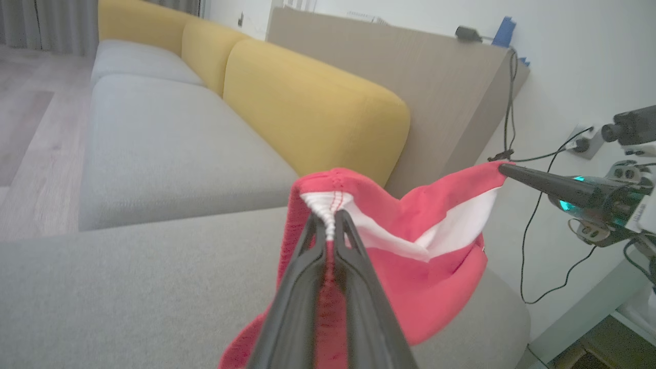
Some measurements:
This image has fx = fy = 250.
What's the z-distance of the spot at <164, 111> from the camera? Around 0.893 m.
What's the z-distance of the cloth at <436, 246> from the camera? Around 0.200 m.
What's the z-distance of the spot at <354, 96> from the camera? Around 0.751 m.
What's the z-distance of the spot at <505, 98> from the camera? Around 0.822 m.
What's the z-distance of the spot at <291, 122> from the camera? Around 0.945 m.
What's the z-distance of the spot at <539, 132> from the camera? Around 0.844 m.
